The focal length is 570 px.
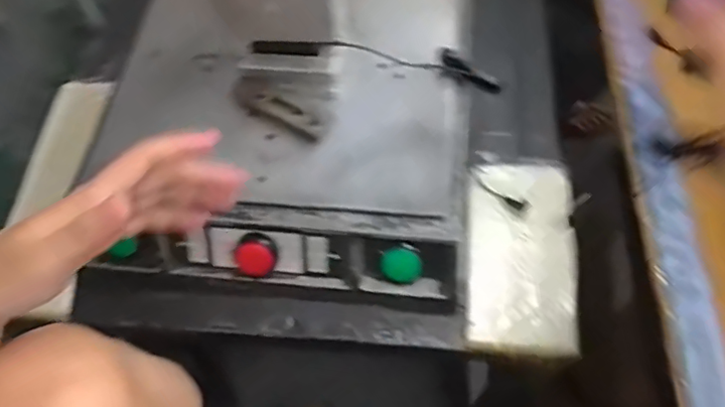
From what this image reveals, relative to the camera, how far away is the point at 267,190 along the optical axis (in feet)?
1.794

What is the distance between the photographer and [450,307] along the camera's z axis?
55.5cm

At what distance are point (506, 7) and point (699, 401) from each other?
0.470 meters

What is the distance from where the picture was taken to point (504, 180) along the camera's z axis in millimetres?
603

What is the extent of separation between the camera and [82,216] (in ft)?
0.989

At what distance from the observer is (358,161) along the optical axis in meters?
0.547

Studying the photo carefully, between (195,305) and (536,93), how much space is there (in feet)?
1.458

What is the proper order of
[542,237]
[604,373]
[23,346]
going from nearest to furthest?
[23,346] → [542,237] → [604,373]

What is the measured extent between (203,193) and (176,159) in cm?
4.9

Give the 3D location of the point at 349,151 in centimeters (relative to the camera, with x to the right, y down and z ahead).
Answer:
(-1.2, -5.0, 55.2)

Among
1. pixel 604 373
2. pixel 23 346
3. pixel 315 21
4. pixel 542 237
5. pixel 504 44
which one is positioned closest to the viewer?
pixel 23 346

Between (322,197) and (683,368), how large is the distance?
1.090 feet

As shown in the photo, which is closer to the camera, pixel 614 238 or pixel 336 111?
pixel 336 111

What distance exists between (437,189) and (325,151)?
11.4 centimetres

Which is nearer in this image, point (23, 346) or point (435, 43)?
point (23, 346)

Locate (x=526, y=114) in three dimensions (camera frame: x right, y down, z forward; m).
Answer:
(0.186, -0.101, 0.654)

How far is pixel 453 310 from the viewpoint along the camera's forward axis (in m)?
0.555

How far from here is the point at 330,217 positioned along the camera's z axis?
0.531 metres

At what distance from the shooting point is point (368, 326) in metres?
0.563

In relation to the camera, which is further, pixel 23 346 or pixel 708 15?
pixel 23 346

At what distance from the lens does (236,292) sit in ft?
1.870

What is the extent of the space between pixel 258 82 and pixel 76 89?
0.282m

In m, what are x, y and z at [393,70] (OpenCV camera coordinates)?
(0.031, -0.137, 0.588)
